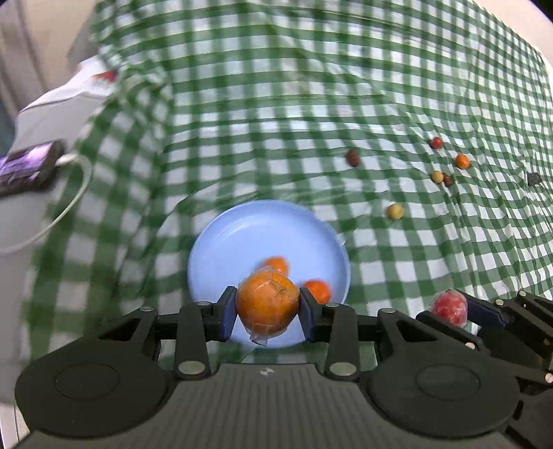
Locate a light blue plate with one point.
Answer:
[241, 235]

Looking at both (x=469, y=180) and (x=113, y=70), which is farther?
(x=469, y=180)

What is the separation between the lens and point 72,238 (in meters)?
0.23

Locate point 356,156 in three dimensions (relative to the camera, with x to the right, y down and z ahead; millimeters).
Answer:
(164, -139, 452)

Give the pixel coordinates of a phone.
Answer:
[27, 165]

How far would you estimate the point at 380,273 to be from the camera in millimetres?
338

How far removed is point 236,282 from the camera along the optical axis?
0.32m

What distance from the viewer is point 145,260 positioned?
0.32m

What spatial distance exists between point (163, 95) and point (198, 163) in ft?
0.65

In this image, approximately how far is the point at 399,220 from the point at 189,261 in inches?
13.14

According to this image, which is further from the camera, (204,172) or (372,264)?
(204,172)

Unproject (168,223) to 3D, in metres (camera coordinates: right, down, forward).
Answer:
(-0.144, -0.010, 0.351)

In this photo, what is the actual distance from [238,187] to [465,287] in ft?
1.32

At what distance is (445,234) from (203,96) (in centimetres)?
56.4

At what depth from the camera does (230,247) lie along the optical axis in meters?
0.34

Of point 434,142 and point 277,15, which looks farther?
point 434,142

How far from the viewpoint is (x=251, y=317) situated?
4.93 inches

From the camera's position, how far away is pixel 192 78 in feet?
1.57

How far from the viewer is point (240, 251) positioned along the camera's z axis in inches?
13.38
